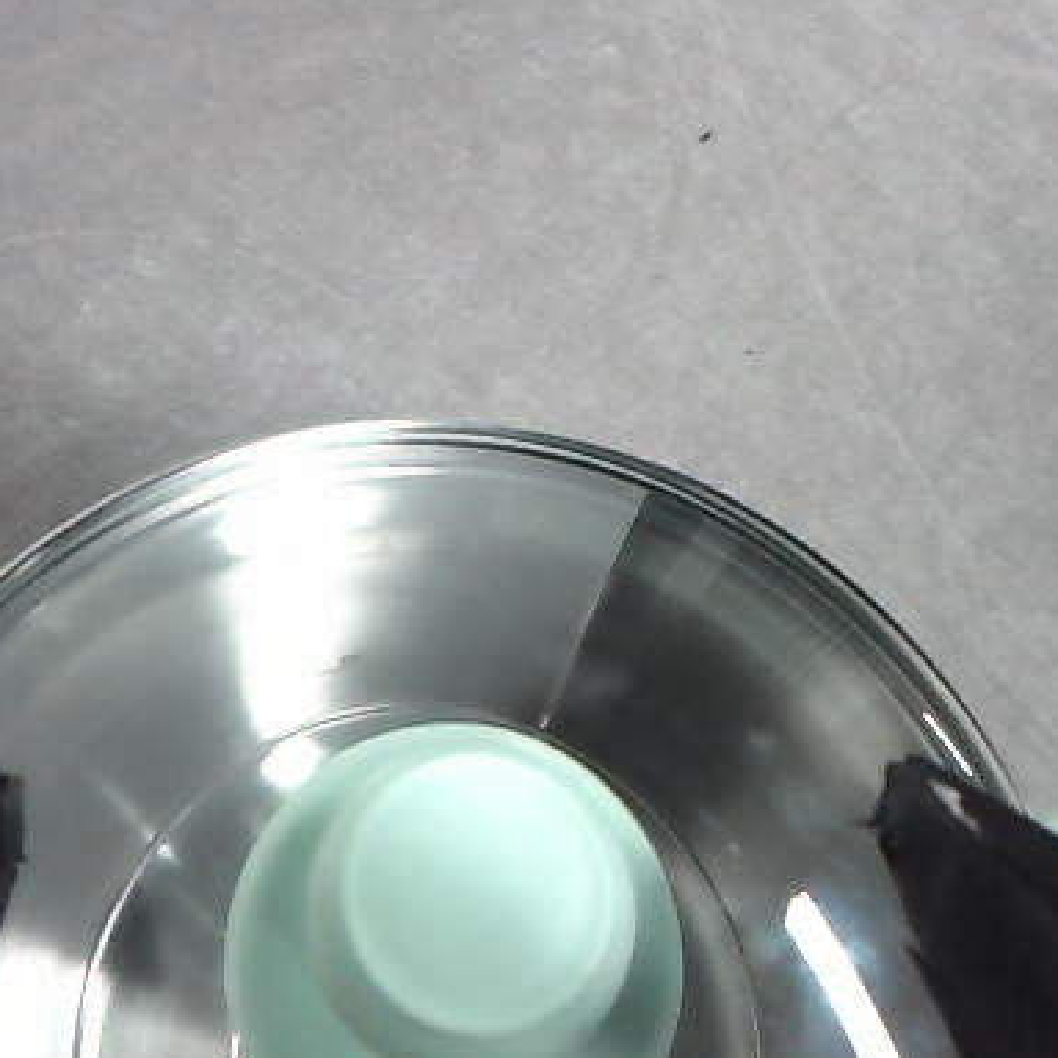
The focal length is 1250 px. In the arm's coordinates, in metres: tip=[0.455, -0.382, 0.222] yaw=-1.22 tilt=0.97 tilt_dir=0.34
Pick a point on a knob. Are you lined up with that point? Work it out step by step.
Knob: at (459, 899)
Spot straight below the gripper: (464, 802)
Offset right in the image ≈ -0.001 m
Offset up in the image ≈ -0.011 m
Image right, in the arm's axes = (cos(yaw), sin(yaw)) = (cos(-1.22), sin(-1.22)) = (0.344, -0.939)
Image up, in the arm's axes = (-sin(yaw), cos(yaw)) = (0.939, 0.344)
Move = offset right * image right + offset up * image up = -0.001 * (0.344, -0.939) + (-0.011) * (0.939, 0.344) = (-0.011, -0.003) m
Goal = tip + move = (0.455, -0.382) + (-0.011, -0.003) = (0.444, -0.385) m
Length of the move = sqrt((-0.011)^2 + (-0.003)^2) = 0.011 m
Lined up (within 0.02 m)? 0.011 < 0.02, so yes
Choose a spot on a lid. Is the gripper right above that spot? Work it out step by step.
Lid: at (382, 669)
Spot straight below the gripper: (464, 802)
Offset right in the image ≈ -0.012 m
Offset up in the image ≈ 0.050 m
Image right, in the arm's axes = (cos(yaw), sin(yaw)) = (cos(-1.22), sin(-1.22)) = (0.344, -0.939)
Image up, in the arm's axes = (-sin(yaw), cos(yaw)) = (0.939, 0.344)
Move = offset right * image right + offset up * image up = -0.012 * (0.344, -0.939) + 0.050 * (0.939, 0.344) = (0.043, 0.028) m
Goal = tip + move = (0.455, -0.382) + (0.043, 0.028) = (0.498, -0.354) m
Length of the move = sqrt(0.043^2 + 0.028^2) = 0.051 m
Lined up (within 0.02 m)? 0.051 >= 0.02, so no
